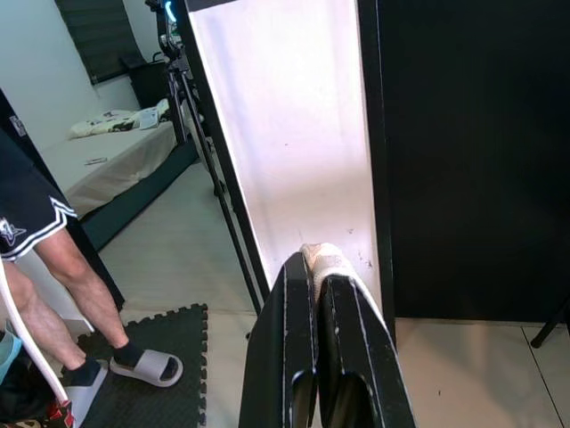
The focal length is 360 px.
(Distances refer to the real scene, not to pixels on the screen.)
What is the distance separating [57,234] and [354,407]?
1.05 m

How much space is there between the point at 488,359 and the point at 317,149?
791 mm

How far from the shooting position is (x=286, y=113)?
81.3 centimetres

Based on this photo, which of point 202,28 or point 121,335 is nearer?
point 202,28

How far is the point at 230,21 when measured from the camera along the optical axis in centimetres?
74.2

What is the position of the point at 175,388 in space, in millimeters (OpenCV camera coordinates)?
(-340, 545, 1107)

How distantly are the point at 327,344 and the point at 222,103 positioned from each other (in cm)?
82.5

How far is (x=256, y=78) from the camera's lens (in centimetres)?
79.0

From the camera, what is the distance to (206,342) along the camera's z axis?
4.087 ft

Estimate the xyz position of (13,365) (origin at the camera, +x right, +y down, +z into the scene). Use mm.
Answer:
(-467, 265, 621)

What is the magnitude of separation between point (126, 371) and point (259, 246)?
59.5cm

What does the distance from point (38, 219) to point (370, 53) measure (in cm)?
84.0

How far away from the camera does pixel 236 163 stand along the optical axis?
2.964 feet

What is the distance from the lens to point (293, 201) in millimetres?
921

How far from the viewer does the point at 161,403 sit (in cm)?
107.0

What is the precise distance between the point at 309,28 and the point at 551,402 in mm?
1050

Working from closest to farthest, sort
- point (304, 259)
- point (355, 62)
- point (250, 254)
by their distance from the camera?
1. point (304, 259)
2. point (355, 62)
3. point (250, 254)

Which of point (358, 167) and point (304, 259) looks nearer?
point (304, 259)

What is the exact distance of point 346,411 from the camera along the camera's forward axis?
0.07 metres

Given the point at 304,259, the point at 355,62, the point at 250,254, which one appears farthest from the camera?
the point at 250,254

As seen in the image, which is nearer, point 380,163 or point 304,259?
point 304,259

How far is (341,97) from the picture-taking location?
768mm

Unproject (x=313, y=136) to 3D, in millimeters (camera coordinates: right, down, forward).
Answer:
(62, -169, 826)
